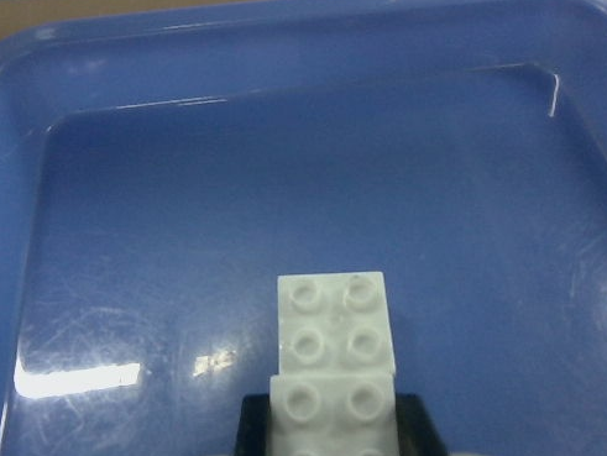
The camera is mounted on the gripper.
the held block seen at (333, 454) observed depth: 14.1 centimetres
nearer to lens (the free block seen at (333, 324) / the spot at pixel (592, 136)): the free block seen at (333, 324)
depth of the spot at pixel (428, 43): 24.2 centimetres
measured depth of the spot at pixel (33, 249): 20.4 centimetres
